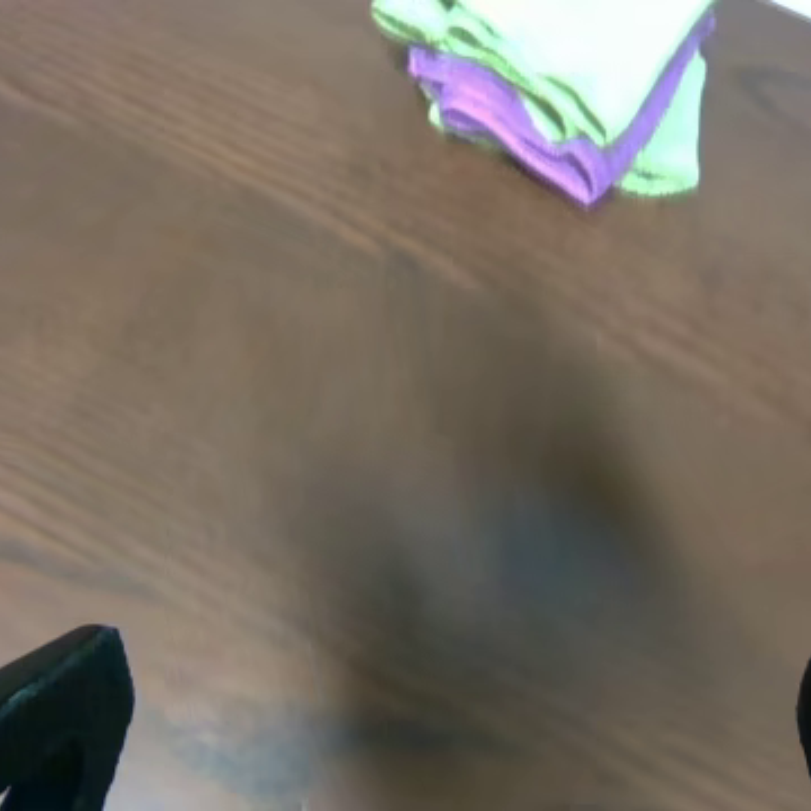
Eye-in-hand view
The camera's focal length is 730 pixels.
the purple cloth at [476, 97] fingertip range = 0.316 m
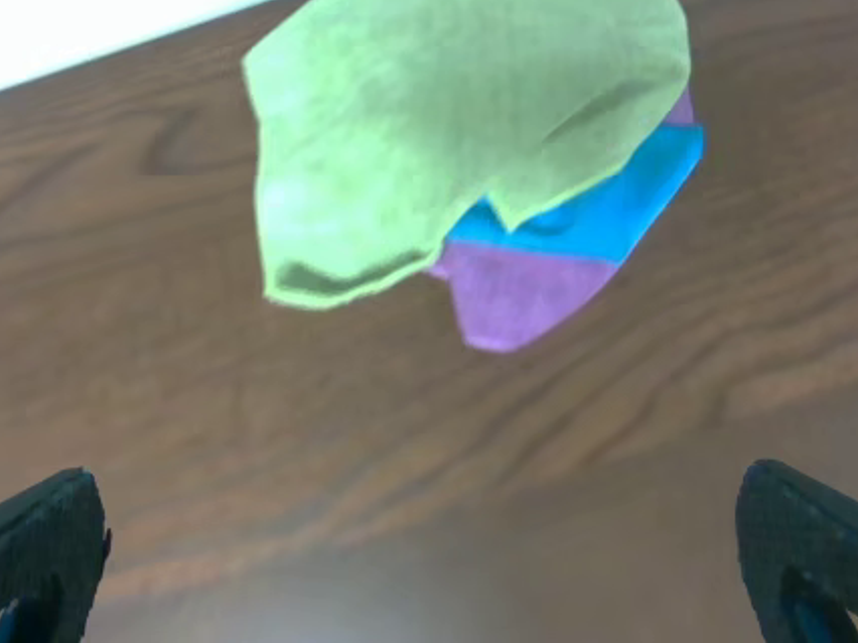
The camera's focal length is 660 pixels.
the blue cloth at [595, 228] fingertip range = 0.272 m
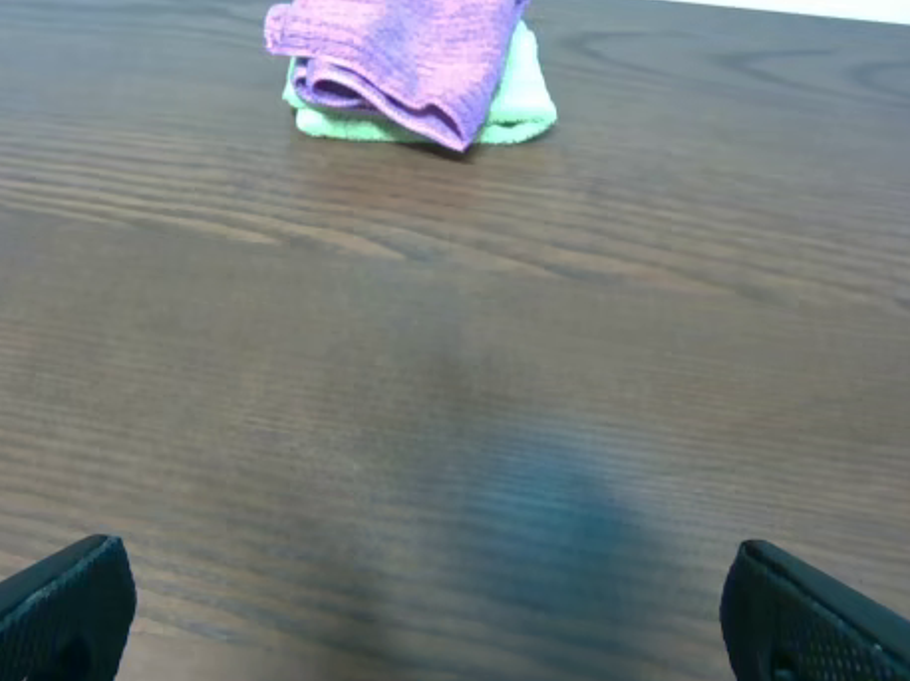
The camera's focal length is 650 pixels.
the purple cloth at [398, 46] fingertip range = 0.321 m
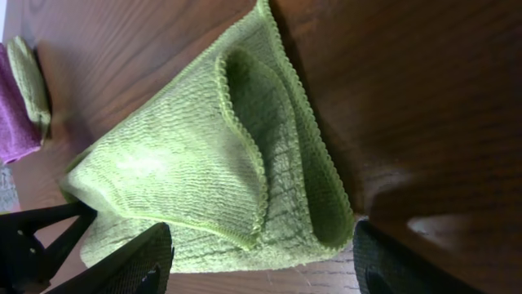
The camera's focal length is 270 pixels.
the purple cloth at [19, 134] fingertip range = 0.416 m
